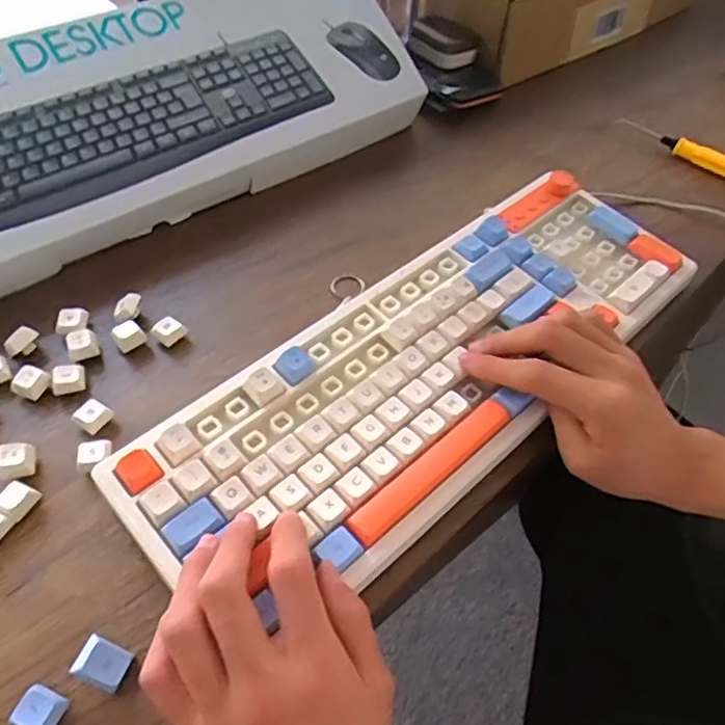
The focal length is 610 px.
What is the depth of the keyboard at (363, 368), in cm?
38.8
